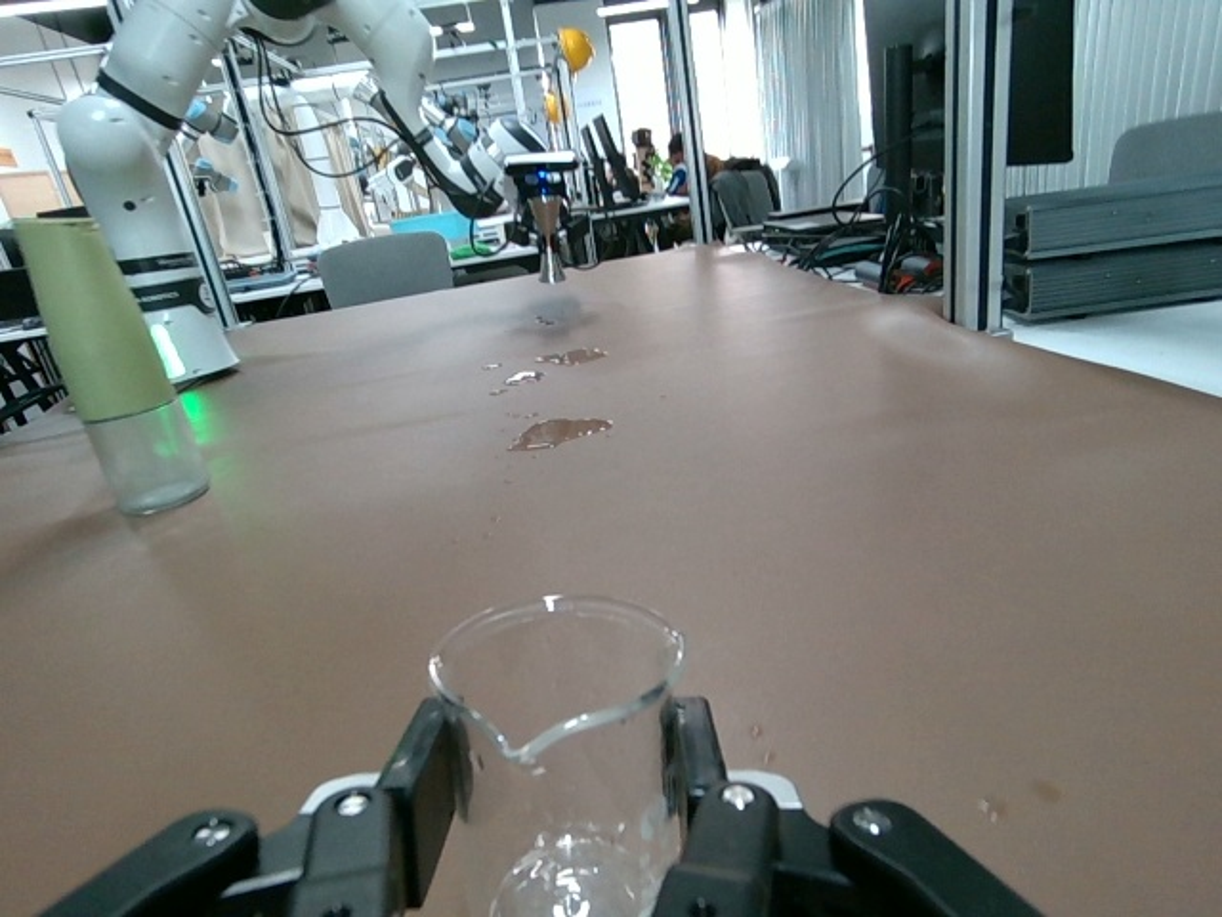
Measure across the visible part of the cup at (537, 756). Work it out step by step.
Physical size ≈ 3.9 cm
Endpoints: (461, 756), (663, 756)
Size in the image = 663 − 461 = 202 px
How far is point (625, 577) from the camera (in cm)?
40.1
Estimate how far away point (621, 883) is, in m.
0.144
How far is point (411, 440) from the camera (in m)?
0.693
